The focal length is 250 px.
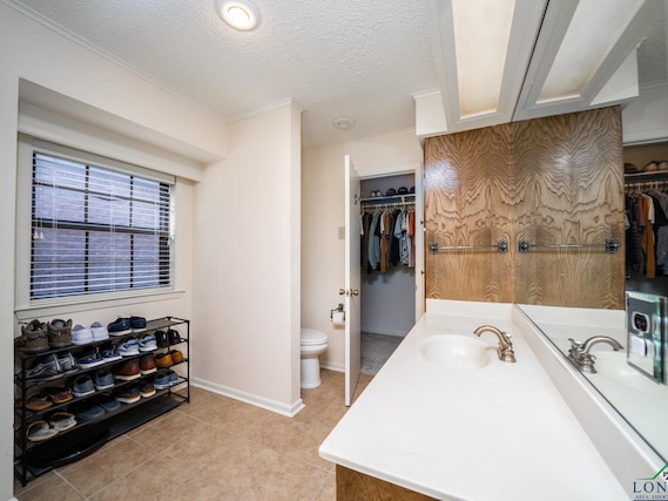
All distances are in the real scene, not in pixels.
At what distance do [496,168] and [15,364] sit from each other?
120 inches

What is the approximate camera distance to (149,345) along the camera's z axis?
6.25 feet

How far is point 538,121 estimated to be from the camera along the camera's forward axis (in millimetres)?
1235

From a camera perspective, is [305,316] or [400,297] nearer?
[305,316]

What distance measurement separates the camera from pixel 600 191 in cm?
79

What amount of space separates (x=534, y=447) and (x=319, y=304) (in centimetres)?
220

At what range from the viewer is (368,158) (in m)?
2.43

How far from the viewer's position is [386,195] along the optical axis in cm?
321

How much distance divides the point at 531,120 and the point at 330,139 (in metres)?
1.68

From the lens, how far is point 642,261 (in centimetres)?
45

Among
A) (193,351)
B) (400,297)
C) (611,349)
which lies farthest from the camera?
(400,297)

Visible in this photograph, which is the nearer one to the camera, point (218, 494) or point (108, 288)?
point (218, 494)

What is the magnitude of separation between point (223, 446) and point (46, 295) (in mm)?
1439

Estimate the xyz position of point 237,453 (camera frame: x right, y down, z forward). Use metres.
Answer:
(-0.54, 1.18, 1.50)

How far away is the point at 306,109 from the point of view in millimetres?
1993

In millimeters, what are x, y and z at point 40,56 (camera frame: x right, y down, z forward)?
(-1431, -955, 1350)

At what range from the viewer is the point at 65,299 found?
1744 millimetres

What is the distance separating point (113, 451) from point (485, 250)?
255 centimetres

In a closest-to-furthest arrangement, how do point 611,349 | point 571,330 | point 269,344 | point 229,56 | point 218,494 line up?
point 611,349 → point 571,330 → point 218,494 → point 229,56 → point 269,344

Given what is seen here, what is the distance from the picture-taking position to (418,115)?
1.74 metres

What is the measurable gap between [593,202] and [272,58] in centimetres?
173

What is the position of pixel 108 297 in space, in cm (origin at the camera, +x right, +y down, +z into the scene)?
(-159, 34, 192)

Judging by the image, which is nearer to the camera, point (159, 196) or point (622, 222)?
point (622, 222)
